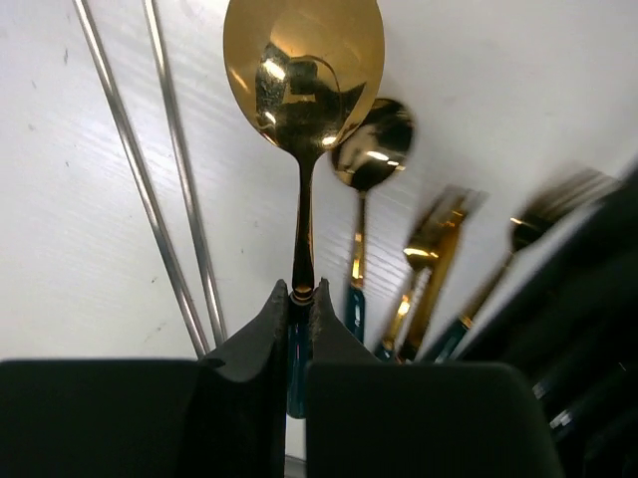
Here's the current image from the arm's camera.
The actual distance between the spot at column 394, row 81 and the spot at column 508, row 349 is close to 179 millimetres.
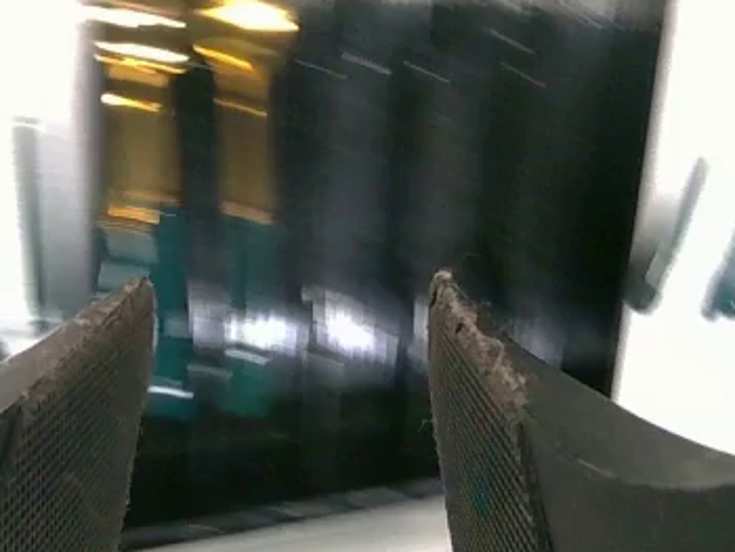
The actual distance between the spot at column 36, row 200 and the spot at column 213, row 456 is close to 117 millimetres.
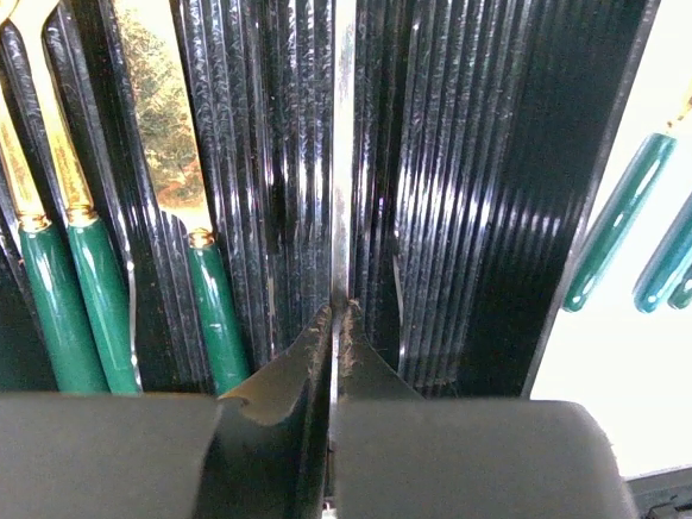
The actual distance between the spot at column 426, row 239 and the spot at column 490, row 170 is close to 34 millimetres.
